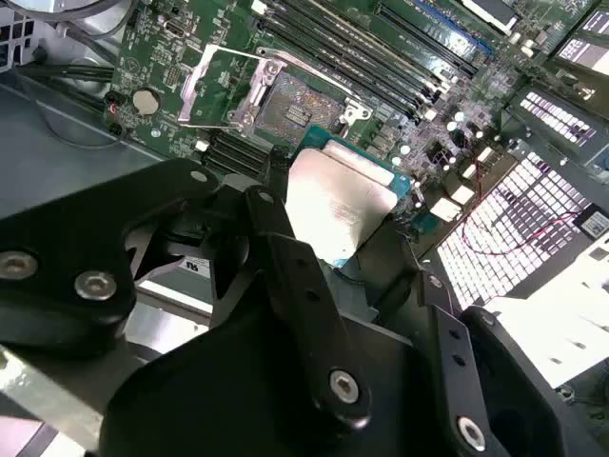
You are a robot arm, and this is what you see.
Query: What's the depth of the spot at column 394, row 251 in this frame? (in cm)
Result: About 13.7 centimeters.
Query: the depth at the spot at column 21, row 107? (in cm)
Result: Roughly 28.8 centimeters.
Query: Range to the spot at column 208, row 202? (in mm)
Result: 103 millimeters.
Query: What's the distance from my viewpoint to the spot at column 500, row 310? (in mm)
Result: About 246 millimeters.
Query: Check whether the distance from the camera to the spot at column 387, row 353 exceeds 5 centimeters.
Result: Yes.
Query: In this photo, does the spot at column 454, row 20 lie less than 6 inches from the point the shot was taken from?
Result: No.
